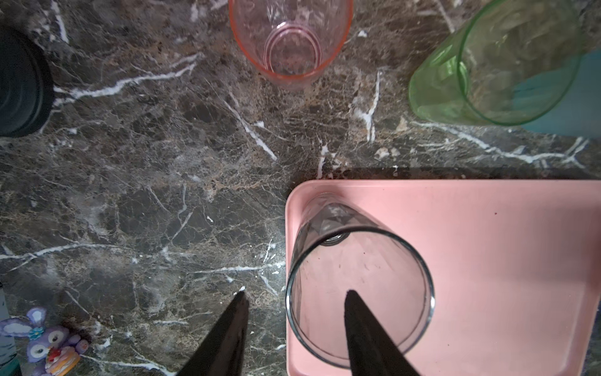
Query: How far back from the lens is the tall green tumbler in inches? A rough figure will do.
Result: It's about 6 inches away.
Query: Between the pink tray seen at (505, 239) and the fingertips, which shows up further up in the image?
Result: The pink tray seen at (505, 239) is further up in the image.
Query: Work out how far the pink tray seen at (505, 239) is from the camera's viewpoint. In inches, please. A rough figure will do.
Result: Approximately 10 inches.
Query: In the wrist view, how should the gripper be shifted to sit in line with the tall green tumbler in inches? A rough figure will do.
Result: Shift it 5 inches right and 3 inches up.
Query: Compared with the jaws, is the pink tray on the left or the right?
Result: Hmm, right.
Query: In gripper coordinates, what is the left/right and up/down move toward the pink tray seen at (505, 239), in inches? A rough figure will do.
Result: You'd move 10 inches right and 3 inches down.
